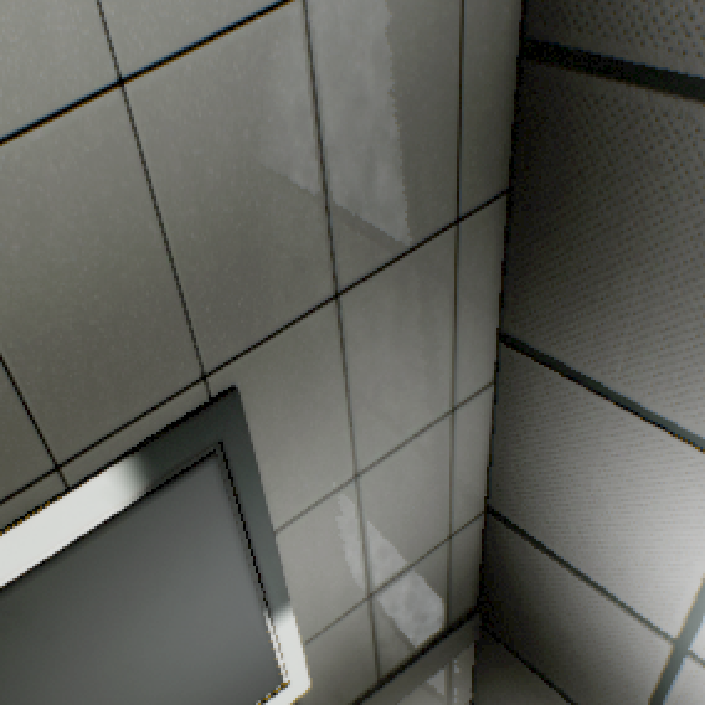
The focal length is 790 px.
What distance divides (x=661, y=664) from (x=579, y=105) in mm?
2198

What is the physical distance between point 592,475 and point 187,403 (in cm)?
163

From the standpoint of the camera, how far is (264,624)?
3.01 m

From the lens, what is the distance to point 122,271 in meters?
1.92

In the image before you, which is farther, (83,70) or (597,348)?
(597,348)

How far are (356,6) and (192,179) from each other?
1.83ft

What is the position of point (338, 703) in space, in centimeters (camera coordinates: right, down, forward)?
(-6, 179, 384)

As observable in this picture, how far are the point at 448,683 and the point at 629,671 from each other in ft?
4.71

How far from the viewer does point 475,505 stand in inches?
148

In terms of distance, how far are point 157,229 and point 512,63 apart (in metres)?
1.19

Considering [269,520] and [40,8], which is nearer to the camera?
[40,8]

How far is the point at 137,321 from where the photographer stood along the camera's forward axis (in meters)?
2.01

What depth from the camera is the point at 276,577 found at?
9.52ft

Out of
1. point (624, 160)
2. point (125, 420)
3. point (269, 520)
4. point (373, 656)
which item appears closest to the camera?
point (125, 420)

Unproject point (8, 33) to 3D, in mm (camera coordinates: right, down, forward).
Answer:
(-655, -590, 1543)

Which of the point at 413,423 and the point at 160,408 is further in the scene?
the point at 413,423

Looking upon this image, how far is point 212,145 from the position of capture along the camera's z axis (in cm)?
196

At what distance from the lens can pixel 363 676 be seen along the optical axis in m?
3.87

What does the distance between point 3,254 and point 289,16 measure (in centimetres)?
84

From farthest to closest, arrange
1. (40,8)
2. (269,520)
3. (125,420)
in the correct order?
(269,520) > (125,420) > (40,8)

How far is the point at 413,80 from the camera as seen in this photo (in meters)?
2.32

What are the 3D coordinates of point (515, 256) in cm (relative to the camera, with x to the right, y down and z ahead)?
(51, -29, 290)

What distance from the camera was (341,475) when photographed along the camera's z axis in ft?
9.60
